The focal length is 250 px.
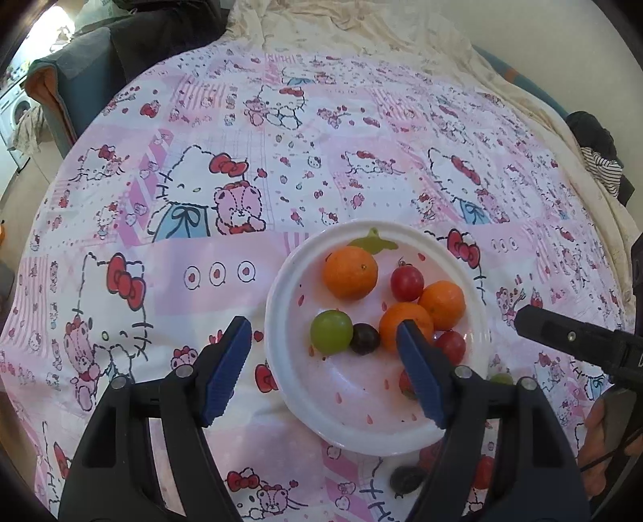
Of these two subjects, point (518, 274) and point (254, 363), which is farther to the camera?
point (518, 274)

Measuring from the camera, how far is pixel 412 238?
0.745 ft

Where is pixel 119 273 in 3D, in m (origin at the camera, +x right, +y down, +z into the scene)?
(-0.159, 0.012, 0.145)

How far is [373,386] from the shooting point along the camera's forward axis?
17.3 centimetres

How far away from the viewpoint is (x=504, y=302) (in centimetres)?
22.6

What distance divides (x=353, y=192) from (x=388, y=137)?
14.2 centimetres

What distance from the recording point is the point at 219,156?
237mm

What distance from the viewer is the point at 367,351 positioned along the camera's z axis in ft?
0.585

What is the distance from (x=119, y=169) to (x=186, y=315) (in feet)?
0.572

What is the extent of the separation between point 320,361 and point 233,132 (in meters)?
0.267

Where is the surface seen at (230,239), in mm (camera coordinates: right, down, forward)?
(-74, -15, 188)

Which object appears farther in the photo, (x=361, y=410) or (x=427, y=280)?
(x=427, y=280)

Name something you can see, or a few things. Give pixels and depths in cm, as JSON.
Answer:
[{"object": "green grape", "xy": [331, 332], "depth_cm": 16.8}, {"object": "cartoon-cat bedsheet", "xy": [200, 224], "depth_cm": 18.5}]

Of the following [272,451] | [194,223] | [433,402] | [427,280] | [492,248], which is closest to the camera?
[433,402]

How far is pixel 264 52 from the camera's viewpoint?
499mm

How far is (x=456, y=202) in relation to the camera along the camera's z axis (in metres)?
0.272

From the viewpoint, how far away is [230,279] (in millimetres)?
179

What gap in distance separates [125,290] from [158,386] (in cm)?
12.8
